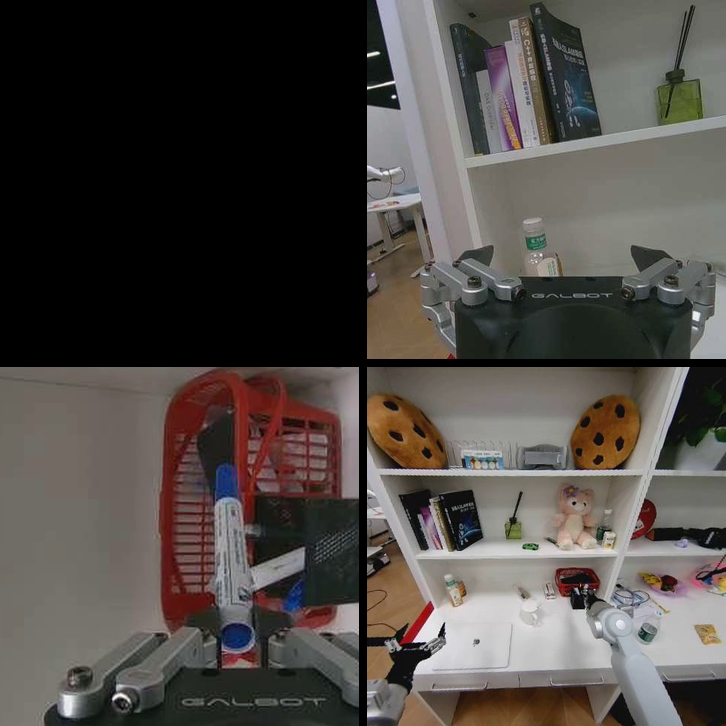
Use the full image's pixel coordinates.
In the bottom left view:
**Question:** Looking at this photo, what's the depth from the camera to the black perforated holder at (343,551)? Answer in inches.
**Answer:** approximately 13.6 in

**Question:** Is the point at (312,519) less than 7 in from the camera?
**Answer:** no

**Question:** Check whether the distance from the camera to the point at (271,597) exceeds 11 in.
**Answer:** yes

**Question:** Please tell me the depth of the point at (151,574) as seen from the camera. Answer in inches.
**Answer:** approximately 22.8 in

